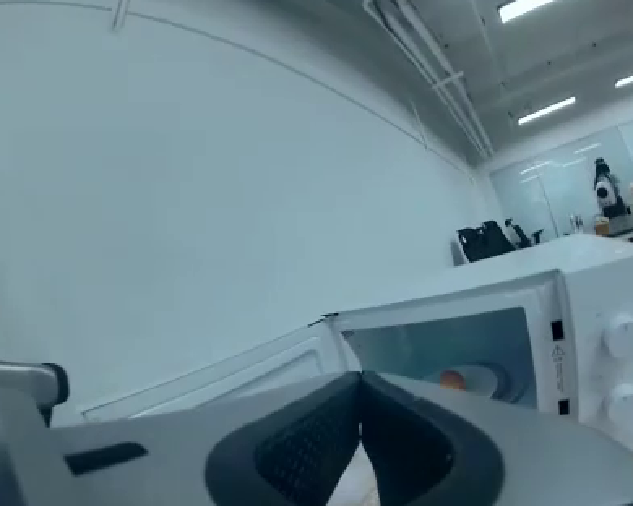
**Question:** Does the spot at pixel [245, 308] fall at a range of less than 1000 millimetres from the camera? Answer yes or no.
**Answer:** Yes

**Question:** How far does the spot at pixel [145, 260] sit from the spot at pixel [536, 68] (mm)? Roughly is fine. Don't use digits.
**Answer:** Five thousand eight hundred twenty-nine millimetres

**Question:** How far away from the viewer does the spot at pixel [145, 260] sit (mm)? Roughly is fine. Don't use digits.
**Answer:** Five hundred thirty-eight millimetres

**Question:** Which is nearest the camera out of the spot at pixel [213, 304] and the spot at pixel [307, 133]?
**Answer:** The spot at pixel [213, 304]

